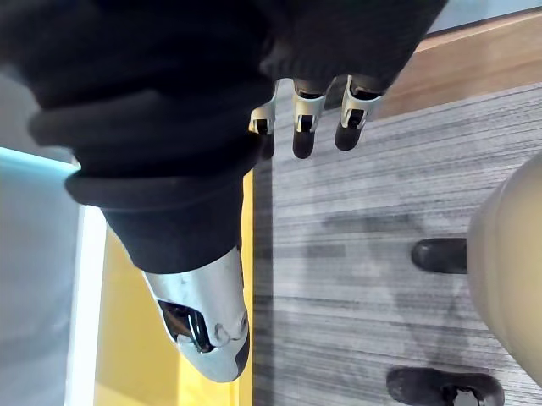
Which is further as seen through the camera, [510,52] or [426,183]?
[426,183]

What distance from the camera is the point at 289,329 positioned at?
0.648 metres

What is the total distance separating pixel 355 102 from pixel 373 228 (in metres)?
0.512

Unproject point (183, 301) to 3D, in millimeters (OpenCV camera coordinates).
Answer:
(-22, 25, 71)

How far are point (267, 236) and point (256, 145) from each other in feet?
2.172

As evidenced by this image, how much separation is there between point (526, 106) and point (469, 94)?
120 mm

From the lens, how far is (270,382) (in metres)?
0.646

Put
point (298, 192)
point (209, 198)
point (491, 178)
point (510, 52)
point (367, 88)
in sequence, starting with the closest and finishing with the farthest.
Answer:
point (209, 198) → point (367, 88) → point (510, 52) → point (491, 178) → point (298, 192)

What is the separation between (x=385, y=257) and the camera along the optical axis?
57.3 cm

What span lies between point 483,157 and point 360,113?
21.69 inches

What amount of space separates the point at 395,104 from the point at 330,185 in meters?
0.225

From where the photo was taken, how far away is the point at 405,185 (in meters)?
0.581

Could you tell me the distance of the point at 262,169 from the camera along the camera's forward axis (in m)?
0.775

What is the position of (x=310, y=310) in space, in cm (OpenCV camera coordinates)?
(11.4, 24.3, 63.1)

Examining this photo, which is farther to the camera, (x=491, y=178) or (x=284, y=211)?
(x=284, y=211)

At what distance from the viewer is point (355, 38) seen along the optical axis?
6.3cm

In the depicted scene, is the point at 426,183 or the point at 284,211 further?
the point at 284,211

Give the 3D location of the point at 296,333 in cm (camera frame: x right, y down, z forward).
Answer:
(8.1, 30.2, 63.7)

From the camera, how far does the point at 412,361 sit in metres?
0.521

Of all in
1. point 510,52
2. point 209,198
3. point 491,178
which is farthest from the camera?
point 491,178

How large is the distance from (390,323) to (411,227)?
21.0 cm

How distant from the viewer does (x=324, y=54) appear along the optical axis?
66mm

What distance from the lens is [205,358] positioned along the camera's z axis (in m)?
0.080
